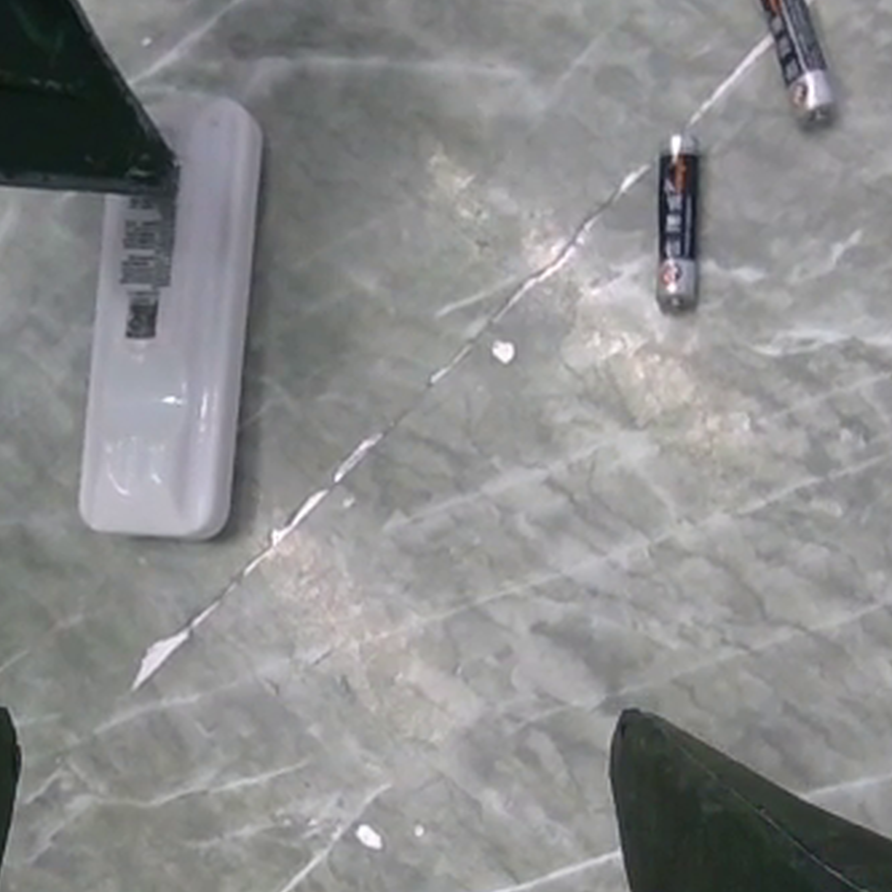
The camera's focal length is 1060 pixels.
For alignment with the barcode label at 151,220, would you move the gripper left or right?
Left.
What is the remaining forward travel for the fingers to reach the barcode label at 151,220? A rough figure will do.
Approx. 20 centimetres.
